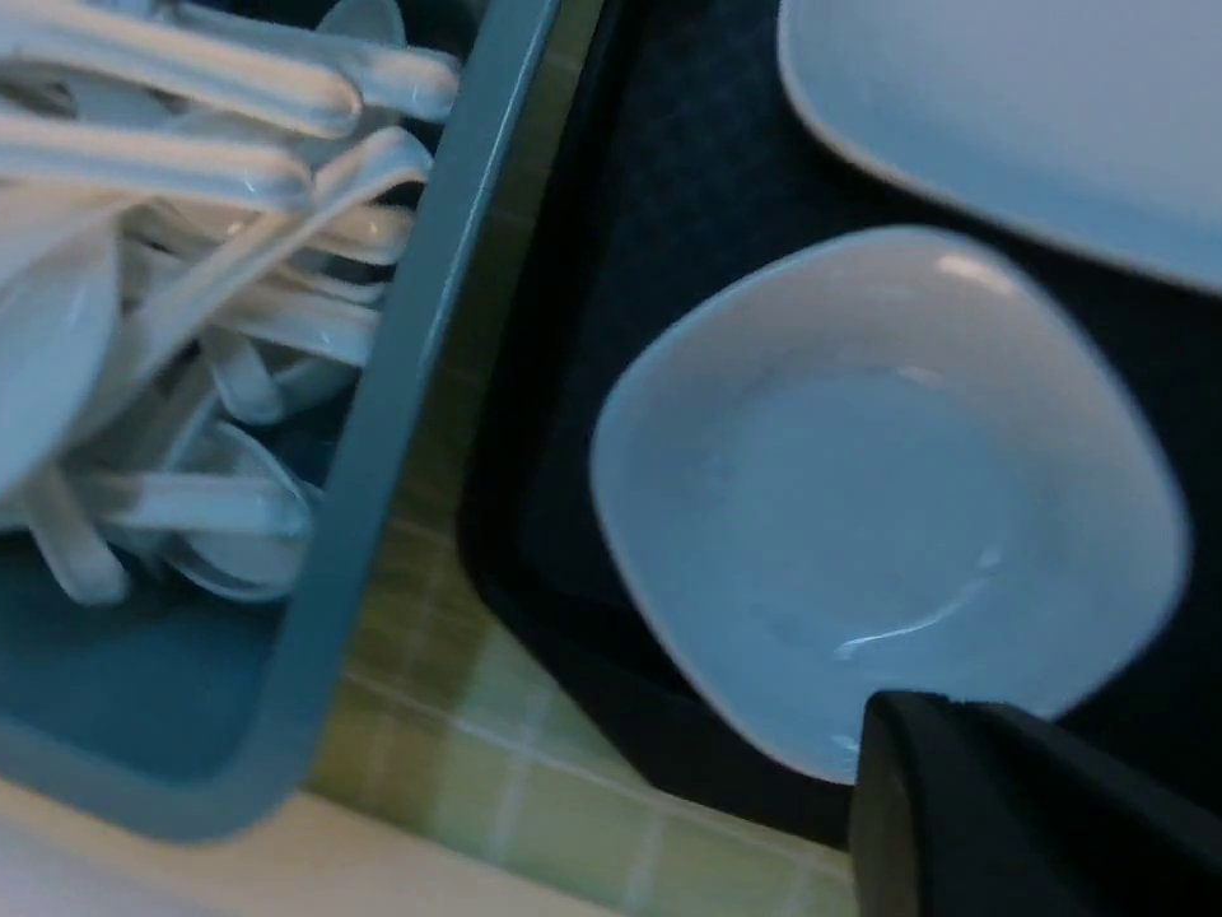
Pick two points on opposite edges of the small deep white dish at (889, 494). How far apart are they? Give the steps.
Real span: about 12.3 cm
Opposite edges: (661, 640), (1111, 370)
Span in the image = sqrt((1111 - 661)^2 + (640 - 370)^2) = 525 px
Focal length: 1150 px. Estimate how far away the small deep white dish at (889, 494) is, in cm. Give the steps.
Depth = focal length * real span / span in the image = 1150 * 12.3 / 525 = 26.9 cm
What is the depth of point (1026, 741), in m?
0.104
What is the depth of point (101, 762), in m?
0.258
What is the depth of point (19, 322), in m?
0.279
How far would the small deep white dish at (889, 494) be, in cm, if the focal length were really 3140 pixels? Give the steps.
Depth = focal length * real span / span in the image = 3140 * 12.3 / 525 = 73.6 cm
